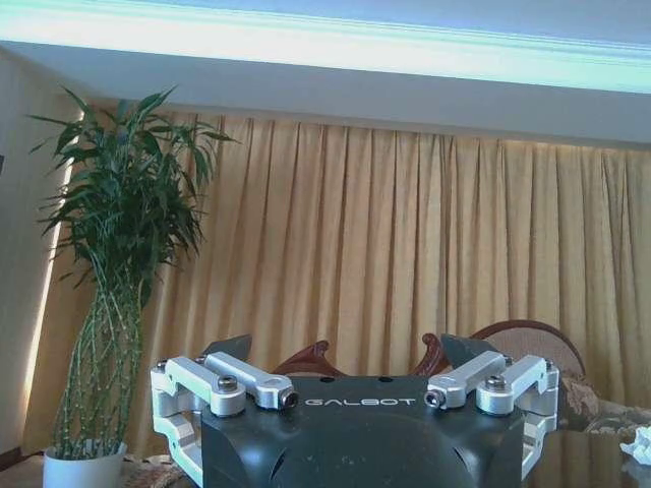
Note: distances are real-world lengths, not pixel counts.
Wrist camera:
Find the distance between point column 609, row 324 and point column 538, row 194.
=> 0.97 metres.
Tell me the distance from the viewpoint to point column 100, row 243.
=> 1.86 metres.
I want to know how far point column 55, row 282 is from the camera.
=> 2.54 metres.
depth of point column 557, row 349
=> 2.03 metres.
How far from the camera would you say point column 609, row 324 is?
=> 2.59 metres.
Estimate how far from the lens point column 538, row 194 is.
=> 2.79 metres.
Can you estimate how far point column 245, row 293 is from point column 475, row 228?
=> 1.62 metres.
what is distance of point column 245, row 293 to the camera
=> 2.61 metres.
